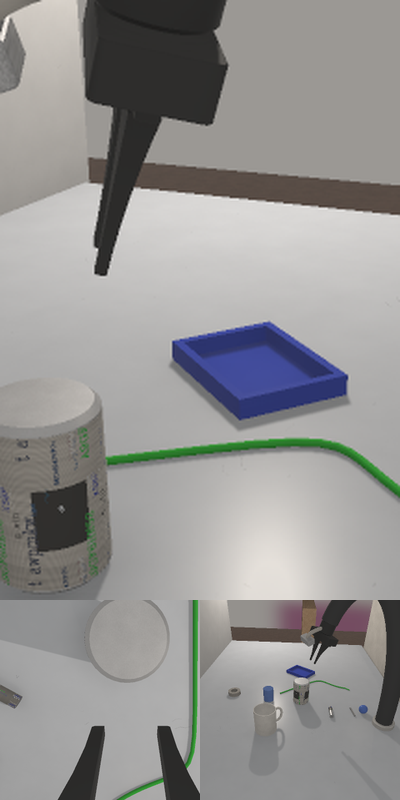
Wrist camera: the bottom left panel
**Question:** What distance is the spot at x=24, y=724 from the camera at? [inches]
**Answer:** It's 12.3 inches away.

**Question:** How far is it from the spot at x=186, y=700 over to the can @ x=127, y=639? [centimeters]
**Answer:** Somewhere around 18.0 centimeters.

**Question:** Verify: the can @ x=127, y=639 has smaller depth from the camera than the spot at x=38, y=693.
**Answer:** Yes

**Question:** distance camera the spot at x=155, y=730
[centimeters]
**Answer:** I'd estimate 32.6 centimeters.

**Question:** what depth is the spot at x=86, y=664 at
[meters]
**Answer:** The camera is 0.295 meters from the spot at x=86, y=664.

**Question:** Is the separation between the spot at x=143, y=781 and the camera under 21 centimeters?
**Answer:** No

